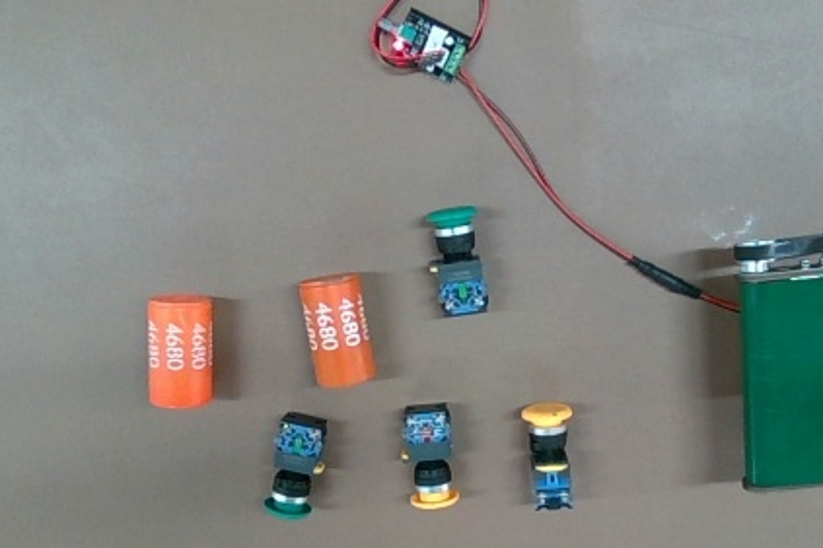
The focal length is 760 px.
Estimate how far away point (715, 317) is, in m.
0.58
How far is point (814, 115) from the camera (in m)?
0.55
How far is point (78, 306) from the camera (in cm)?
59.1
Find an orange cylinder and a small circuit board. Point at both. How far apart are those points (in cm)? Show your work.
Orange cylinder: at (333, 306), depth ≈ 54.7 cm
Small circuit board: at (429, 37), depth ≈ 53.7 cm
Difference across the image ≈ 20.3 cm
Depth difference = 54.7 − 53.7 = 1.0 cm
Distance = √(difference across the image² + depth difference²) = √(20.3² + 1.0²) = 20.3 cm
